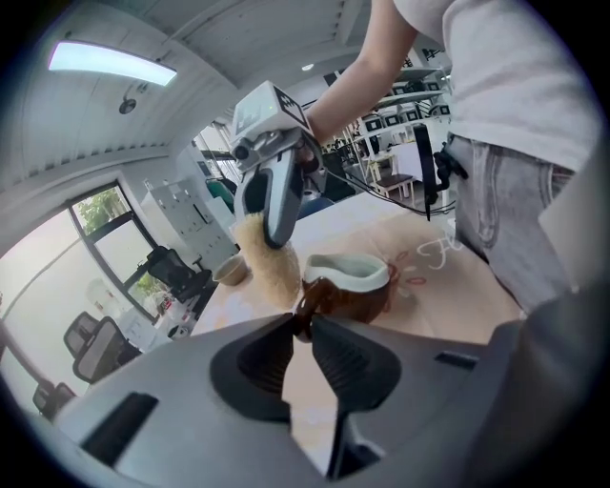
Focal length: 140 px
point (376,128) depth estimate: 1.5m
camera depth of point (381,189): 1.5m
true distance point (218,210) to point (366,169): 2.9m
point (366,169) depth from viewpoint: 2.3m
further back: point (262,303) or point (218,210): Point (218,210)
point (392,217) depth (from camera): 0.3m
